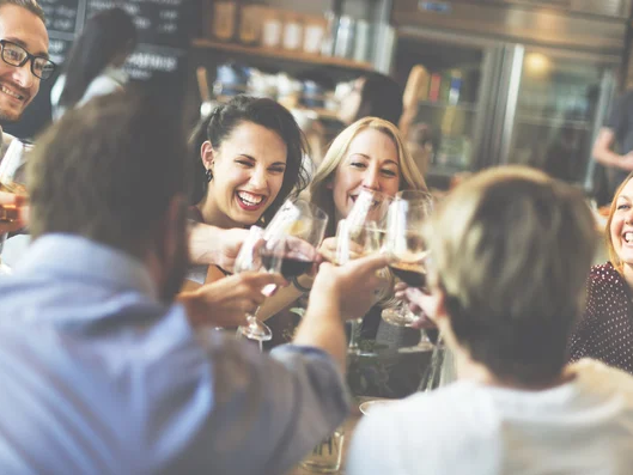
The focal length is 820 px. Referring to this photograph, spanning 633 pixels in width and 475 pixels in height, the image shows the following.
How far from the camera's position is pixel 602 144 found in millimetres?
4419

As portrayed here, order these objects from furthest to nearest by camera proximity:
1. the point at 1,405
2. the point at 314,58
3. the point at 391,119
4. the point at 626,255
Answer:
the point at 314,58 > the point at 391,119 > the point at 626,255 > the point at 1,405

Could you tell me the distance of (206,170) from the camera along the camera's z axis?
2272 mm

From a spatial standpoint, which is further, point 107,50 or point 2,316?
point 107,50

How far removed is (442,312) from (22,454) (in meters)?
0.51

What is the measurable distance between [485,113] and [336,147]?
3162mm

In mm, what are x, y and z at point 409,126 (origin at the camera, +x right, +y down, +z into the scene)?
(585, -697, 5130)

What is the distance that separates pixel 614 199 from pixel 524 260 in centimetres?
143

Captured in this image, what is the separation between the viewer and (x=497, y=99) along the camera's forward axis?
5.31 m

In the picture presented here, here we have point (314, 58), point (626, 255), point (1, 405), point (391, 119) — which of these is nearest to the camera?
point (1, 405)

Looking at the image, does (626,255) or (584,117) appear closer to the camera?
(626,255)

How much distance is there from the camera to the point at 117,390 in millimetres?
794

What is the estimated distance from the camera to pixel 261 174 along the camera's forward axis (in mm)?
2143

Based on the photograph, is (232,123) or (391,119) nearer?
(232,123)

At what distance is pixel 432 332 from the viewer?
1808 mm

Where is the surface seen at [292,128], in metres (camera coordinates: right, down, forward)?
(-0.07, -0.30, 2.24)

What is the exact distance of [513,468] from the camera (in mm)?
935

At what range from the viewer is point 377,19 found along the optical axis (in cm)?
528

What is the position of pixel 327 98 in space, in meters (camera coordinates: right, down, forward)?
(0.07, -0.86, 5.10)

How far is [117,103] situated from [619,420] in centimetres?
70

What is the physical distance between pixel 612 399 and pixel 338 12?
4.69 metres

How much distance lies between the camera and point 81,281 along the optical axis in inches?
33.5

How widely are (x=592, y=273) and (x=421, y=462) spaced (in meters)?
1.46
